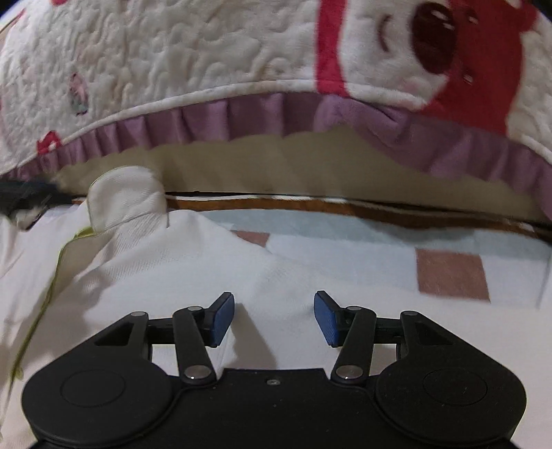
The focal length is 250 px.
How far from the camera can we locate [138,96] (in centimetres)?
23.5

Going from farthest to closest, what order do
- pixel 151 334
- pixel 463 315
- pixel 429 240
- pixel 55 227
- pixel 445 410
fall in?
pixel 55 227, pixel 429 240, pixel 463 315, pixel 151 334, pixel 445 410

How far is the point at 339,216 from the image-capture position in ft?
0.81

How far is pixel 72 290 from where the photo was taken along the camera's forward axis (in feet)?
0.74

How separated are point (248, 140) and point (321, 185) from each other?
87 mm

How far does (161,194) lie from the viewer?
0.959ft

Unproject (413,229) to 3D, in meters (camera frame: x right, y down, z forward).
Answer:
(0.131, -0.008, 0.215)

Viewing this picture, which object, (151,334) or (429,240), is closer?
(151,334)

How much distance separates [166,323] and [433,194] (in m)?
0.24

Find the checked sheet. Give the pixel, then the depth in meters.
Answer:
[449, 273], 0.173 meters

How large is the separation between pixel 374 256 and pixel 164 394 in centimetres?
19.2

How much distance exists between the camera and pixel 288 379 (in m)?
0.06

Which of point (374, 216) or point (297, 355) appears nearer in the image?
point (297, 355)

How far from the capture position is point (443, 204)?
0.22 metres

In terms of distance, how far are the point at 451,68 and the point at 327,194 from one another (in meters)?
0.18

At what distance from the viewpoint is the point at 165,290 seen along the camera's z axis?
211 mm

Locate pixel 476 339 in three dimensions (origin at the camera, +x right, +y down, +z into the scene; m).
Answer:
(0.144, 0.071, 0.128)

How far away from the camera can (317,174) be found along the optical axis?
0.822ft
